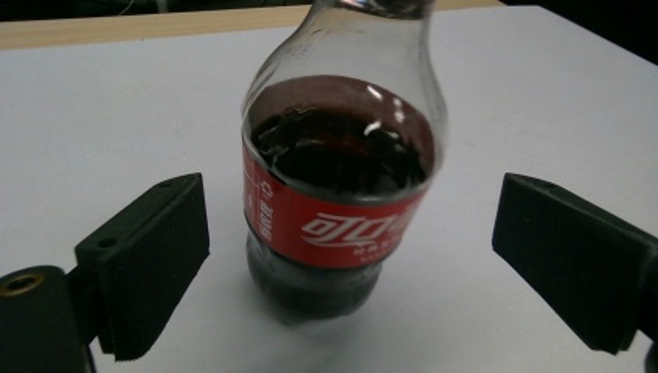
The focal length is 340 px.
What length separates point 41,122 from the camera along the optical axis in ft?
0.711

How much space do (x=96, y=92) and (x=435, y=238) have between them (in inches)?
10.14

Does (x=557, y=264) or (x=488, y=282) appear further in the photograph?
(x=488, y=282)

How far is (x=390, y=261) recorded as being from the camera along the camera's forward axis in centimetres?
18.8

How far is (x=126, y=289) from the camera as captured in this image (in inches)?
2.47

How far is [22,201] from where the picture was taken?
17.8 cm

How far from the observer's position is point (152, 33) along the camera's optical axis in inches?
12.40

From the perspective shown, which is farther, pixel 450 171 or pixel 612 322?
pixel 450 171

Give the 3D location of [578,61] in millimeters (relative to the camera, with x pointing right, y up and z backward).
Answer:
(317, 160, -425)

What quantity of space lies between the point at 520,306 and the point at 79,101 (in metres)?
0.310

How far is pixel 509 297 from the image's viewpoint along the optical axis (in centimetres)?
18.5

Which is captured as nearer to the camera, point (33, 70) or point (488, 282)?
point (488, 282)

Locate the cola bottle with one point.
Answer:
[342,179]

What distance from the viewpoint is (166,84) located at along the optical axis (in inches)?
10.32

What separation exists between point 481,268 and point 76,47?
0.349 meters

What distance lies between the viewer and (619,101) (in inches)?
14.43

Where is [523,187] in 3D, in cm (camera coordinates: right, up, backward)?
(5.2, 0.0, -8.9)

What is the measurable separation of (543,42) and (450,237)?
395 mm
